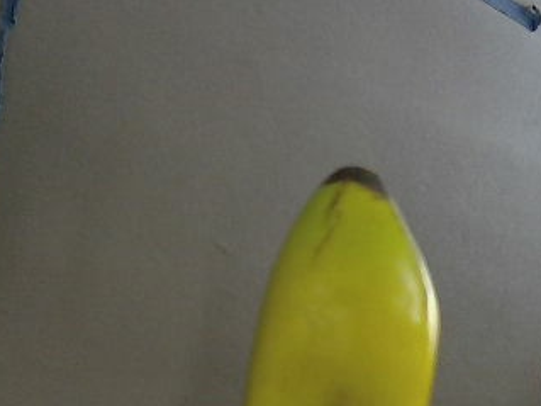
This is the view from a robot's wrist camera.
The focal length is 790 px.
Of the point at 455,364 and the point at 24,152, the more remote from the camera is the point at 455,364.
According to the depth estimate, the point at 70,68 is 29 cm from the camera.
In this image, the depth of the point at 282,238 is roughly 36 cm.
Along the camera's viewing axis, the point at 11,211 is 28 cm out.
